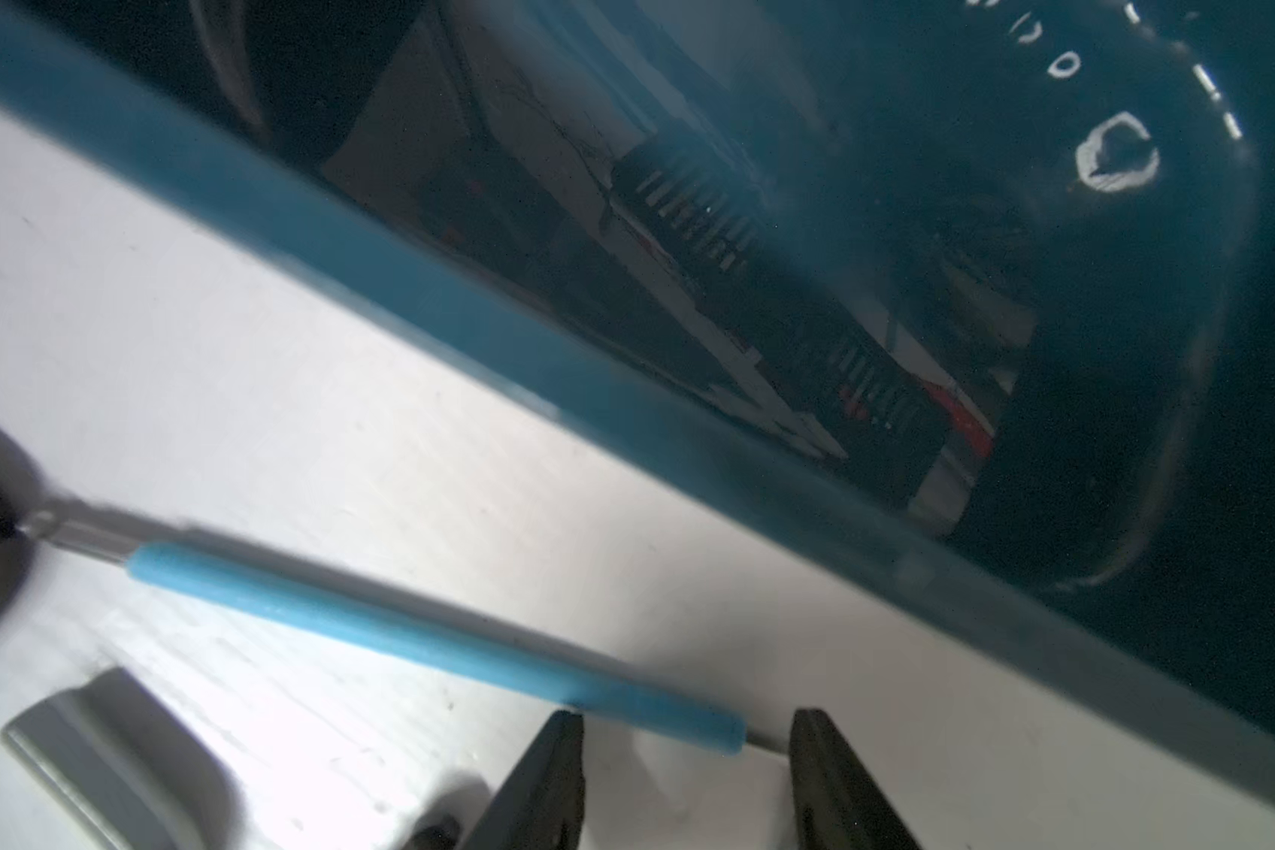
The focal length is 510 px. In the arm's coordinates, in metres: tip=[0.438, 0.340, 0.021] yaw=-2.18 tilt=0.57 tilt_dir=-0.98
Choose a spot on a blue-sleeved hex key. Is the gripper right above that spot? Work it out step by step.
Blue-sleeved hex key: at (428, 624)
Spot straight below the gripper: (681, 724)
Error right in the picture ~ -0.047 m
Error up in the picture ~ 0.020 m
Picture right, in the arm's axes = (cos(yaw), sin(yaw)) = (cos(-2.18), sin(-2.18)) = (-0.572, -0.820)
Picture up, in the arm's axes = (-sin(yaw), cos(yaw)) = (0.820, -0.572)
Move = error right * picture right + error up * picture up = -0.047 * (-0.572, -0.820) + 0.020 * (0.820, -0.572) = (0.043, 0.027) m
Target = tip + move = (0.438, 0.340) + (0.043, 0.027) = (0.481, 0.367) m
Distance to move = sqrt(0.043**2 + 0.027**2) = 0.051 m
Lined up (within 0.02 m)? 0.051 >= 0.02, so no
